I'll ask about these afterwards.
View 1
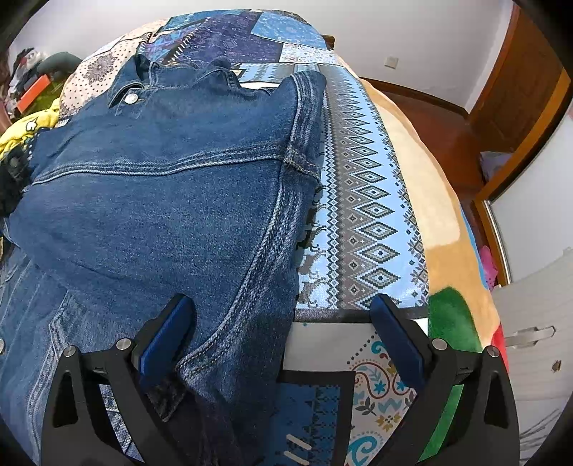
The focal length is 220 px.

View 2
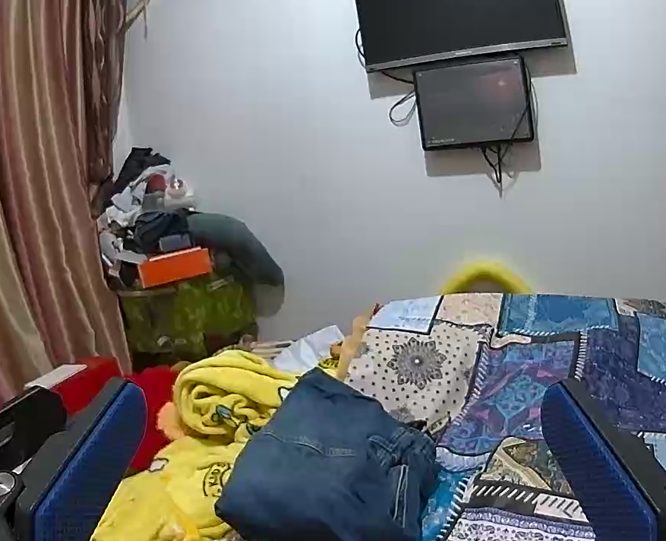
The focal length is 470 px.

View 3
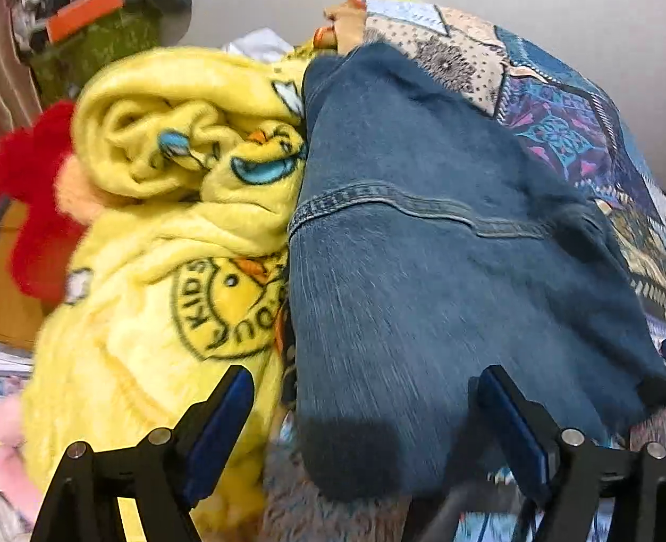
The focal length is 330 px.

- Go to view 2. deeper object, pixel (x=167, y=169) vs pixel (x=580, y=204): Pixel (x=167, y=169).
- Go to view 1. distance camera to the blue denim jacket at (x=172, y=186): 4.5 in.
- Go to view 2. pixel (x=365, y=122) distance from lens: 65.4 in.
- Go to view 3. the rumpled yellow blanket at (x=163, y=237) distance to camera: 8.6 in.
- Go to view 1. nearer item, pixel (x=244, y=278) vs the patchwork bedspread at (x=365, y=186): Pixel (x=244, y=278).
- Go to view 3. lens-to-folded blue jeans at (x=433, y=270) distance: 5.3 in.
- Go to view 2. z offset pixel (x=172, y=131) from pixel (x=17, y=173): 20.6 in.
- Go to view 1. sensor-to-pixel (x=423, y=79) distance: 40.7 in.
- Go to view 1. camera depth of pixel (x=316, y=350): 3.8 in.
